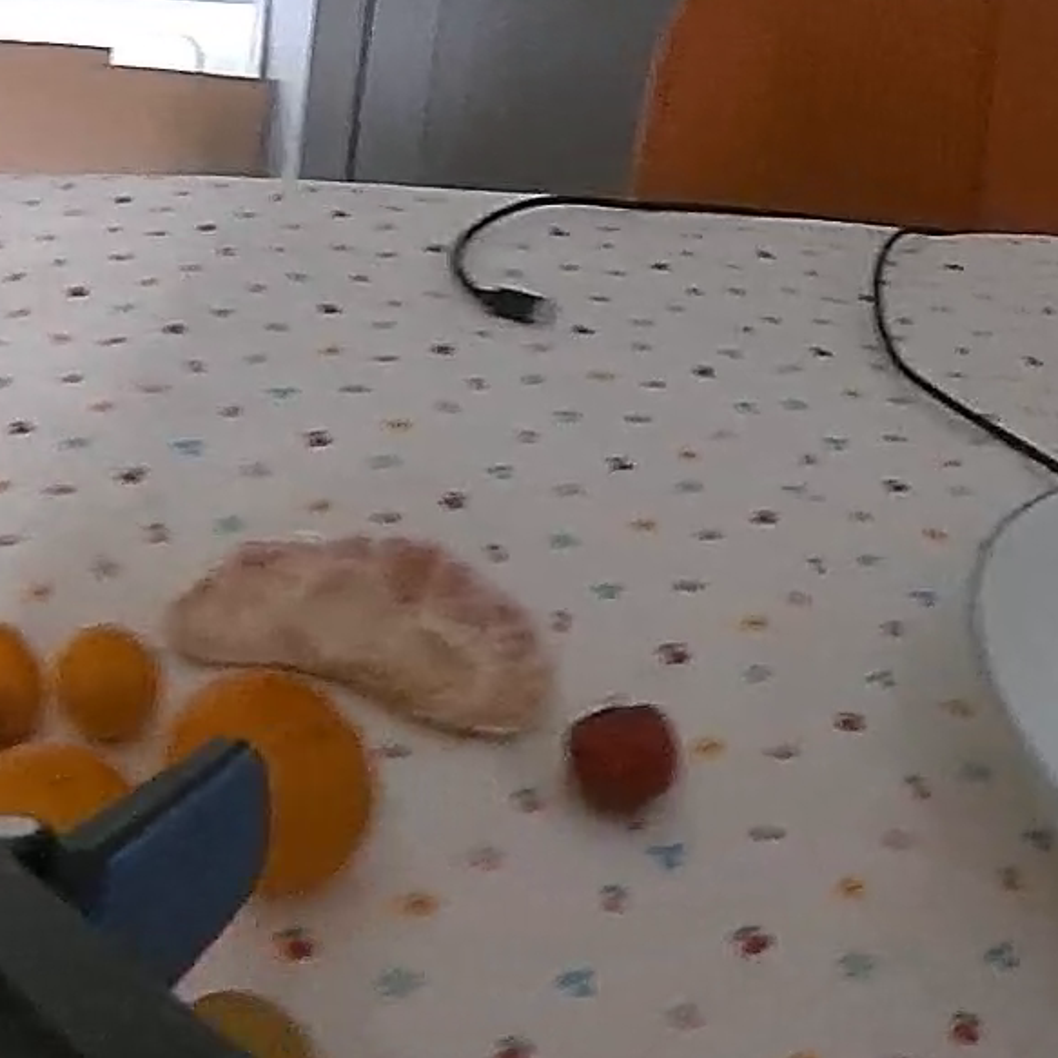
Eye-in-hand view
> Suppose the peeled half citrus gets towed away from the cherry tomato located at <621, 757>. Which side of the peeled half citrus is at the front, right or left?
left
> If the peeled half citrus and the cherry tomato located at <621, 757> were swept leftward together in the camera's view, which of the peeled half citrus or the cherry tomato located at <621, 757> would be at the back, liable to be bumped from behind?
the cherry tomato
